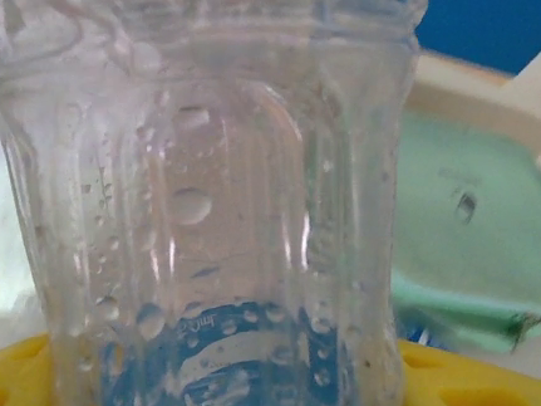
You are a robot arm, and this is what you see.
I need to know: is point (477,196) nearer the camera than point (476,77) is? (Y/N) Answer: Y.
Find the distance between point (407,267) and the camera. Answer: Point (407,267) appears at a camera distance of 42.3 cm.
Give me the depth of point (472,14). Answer: From the viewpoint of this photo, point (472,14) is 53.1 cm away.
What is the distance between the camera and point (463,238)? Answer: Point (463,238) sits 47.5 cm from the camera.
What's the range from the camera to point (23,314)? Answer: The estimated depth of point (23,314) from the camera is 35.5 cm.
